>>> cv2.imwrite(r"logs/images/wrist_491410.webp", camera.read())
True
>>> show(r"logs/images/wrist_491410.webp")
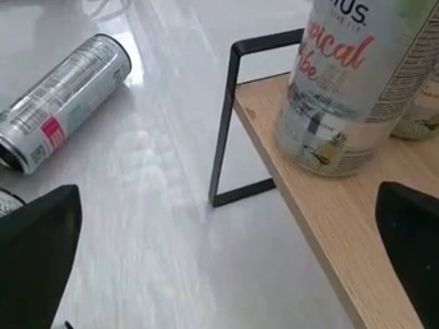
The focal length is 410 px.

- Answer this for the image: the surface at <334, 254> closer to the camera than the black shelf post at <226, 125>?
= Yes
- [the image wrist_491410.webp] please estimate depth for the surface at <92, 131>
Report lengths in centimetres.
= 41.2
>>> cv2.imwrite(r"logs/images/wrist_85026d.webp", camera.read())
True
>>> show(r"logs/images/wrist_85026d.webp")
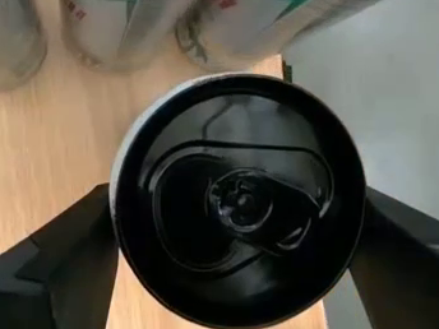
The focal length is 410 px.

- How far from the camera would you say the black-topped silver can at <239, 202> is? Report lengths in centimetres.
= 9.4
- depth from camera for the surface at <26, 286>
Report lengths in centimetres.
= 5.8
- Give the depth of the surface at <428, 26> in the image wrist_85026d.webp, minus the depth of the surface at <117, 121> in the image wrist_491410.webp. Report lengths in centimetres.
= 94.5
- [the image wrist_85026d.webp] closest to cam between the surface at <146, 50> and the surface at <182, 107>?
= surface at <182, 107>
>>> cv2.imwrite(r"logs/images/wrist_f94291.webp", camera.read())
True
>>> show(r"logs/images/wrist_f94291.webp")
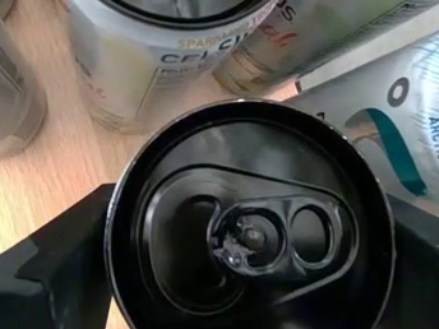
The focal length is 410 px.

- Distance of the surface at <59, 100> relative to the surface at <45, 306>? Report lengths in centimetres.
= 17.8
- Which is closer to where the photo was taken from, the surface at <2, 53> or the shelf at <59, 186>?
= surface at <2, 53>
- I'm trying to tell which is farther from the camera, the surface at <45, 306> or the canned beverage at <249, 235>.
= canned beverage at <249, 235>
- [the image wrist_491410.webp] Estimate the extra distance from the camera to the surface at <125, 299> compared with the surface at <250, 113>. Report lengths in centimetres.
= 7.6
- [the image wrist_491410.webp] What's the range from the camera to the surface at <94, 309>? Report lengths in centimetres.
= 31.9
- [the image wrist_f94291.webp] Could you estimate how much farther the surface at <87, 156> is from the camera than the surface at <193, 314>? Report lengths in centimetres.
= 13.8
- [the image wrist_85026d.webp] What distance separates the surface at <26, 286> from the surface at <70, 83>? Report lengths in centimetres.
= 18.1
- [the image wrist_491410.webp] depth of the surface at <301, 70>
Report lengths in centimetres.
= 18.8
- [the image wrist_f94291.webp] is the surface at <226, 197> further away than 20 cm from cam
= No
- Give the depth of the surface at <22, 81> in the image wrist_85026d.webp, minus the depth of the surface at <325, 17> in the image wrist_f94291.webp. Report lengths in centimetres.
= 7.1
